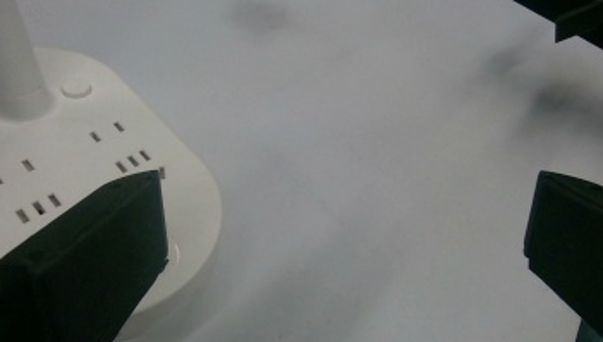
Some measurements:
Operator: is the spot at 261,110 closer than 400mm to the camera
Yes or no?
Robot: yes
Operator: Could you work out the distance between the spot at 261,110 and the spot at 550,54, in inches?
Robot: Around 15.7in.
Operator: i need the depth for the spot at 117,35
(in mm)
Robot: 289mm or so.
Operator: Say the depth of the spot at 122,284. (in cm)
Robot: Depth: 7.2cm.
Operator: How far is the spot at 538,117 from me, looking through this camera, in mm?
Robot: Somewhere near 363mm.
